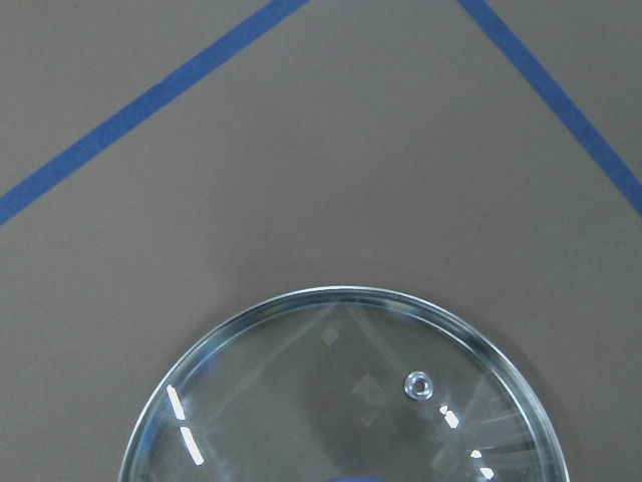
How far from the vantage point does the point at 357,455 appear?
0.197 meters

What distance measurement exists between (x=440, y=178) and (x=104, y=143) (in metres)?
0.148

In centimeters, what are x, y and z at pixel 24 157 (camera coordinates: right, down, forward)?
(-12.8, -3.7, 20.1)

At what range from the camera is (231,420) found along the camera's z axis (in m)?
0.197

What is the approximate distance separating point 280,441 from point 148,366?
6.4cm

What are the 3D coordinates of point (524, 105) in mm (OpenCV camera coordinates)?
(92, -62, 210)

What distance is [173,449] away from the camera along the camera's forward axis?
19.5 centimetres

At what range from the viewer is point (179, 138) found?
0.669ft

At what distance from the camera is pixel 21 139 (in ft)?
0.660

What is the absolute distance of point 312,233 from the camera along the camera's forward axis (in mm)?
202

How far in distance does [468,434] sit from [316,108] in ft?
0.511

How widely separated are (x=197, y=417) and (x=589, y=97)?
0.740ft

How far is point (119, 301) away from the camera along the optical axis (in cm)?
19.7

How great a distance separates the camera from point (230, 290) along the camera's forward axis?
0.653 feet

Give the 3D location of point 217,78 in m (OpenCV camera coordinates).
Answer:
(-0.046, -0.073, 0.207)

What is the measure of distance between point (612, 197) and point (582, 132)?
3.3cm

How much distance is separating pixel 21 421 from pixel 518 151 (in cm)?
24.1

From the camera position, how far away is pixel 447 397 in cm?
20.0
